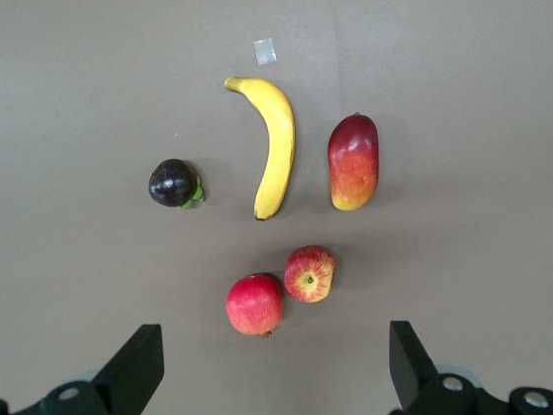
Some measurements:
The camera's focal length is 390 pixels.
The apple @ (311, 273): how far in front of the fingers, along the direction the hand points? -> 0.312 meters.
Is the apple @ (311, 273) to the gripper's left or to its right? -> Right.
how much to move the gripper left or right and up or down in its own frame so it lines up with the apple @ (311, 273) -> Right 0.020 meters; down 0.075 meters.
